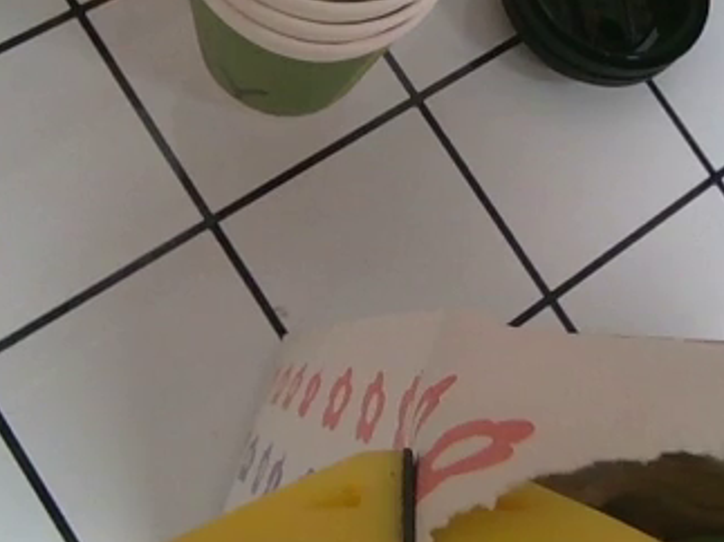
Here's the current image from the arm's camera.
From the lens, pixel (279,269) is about 34.9 centimetres away.
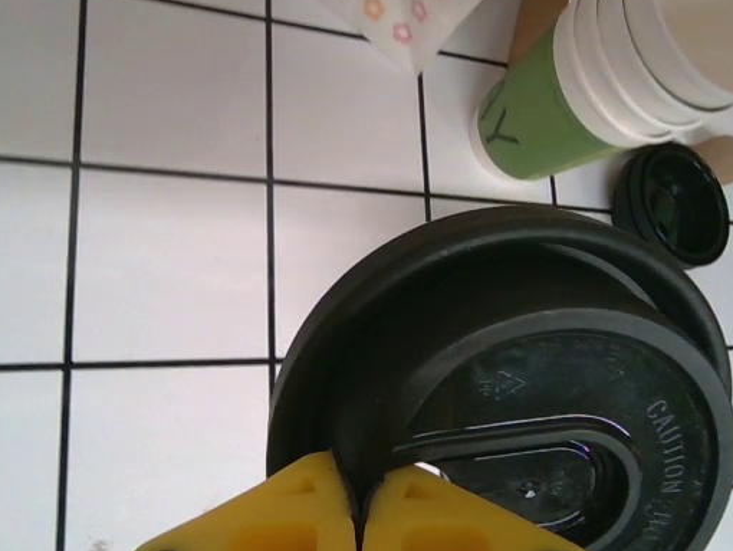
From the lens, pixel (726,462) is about 10.2 centimetres away.
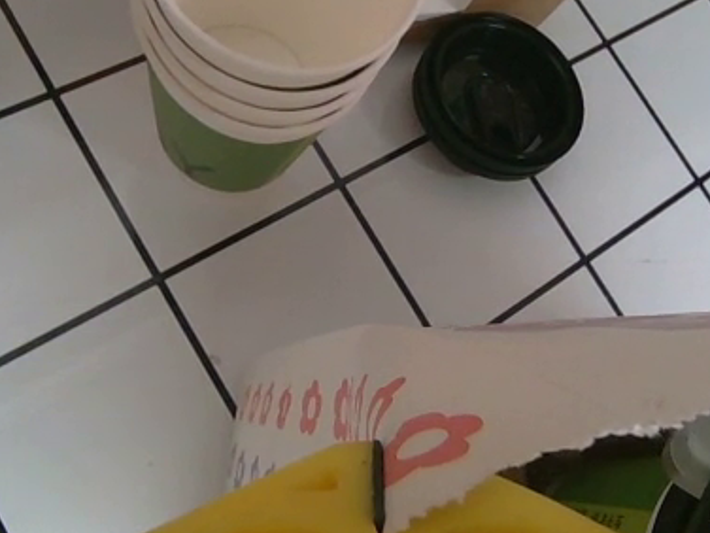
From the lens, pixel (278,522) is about 7.4 centimetres away.
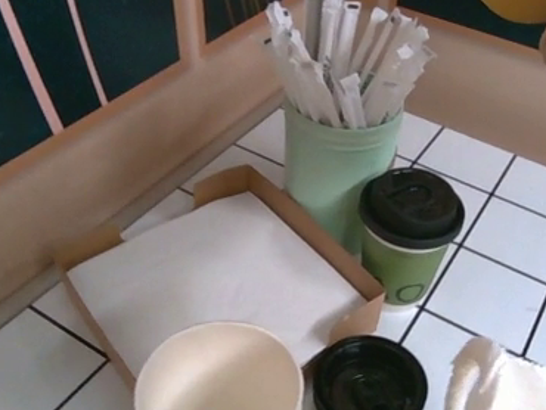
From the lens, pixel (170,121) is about 67.2 centimetres away.
